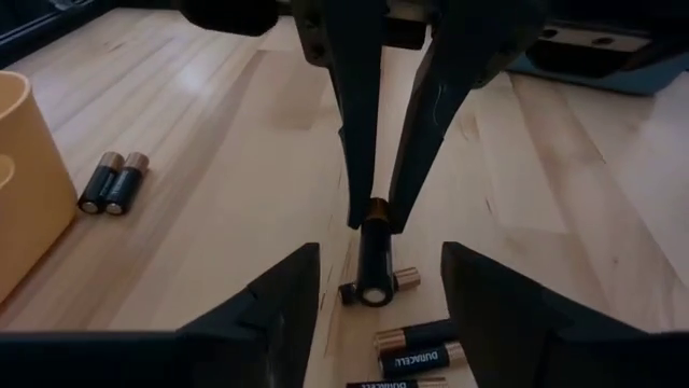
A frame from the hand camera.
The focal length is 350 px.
Prompt: Depth estimate for the black battery located at (373, 253), please.
Response: 10.6 centimetres from the camera.

Prompt: left/right + up/down from the gripper axis to the black battery located at (373, 253)
Response: Move 0.2 centimetres to the left and 0.3 centimetres up.

